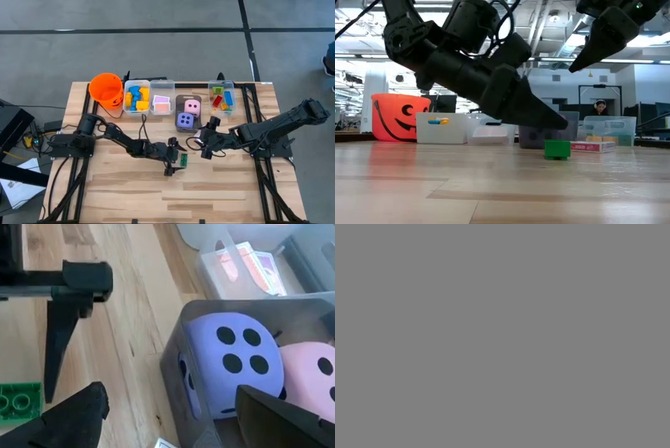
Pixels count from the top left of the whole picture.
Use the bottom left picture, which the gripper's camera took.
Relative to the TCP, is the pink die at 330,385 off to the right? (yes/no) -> yes
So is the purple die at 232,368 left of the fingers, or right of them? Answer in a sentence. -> Compared with the jaws, the purple die at 232,368 is off to the right.
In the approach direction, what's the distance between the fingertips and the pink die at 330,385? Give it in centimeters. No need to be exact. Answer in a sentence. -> The gripper's remaining advance to be level with the pink die at 330,385 is 11 cm.
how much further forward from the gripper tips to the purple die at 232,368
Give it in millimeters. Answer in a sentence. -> Along where the gripper points, the separation between its tips and the purple die at 232,368 is 96 mm.
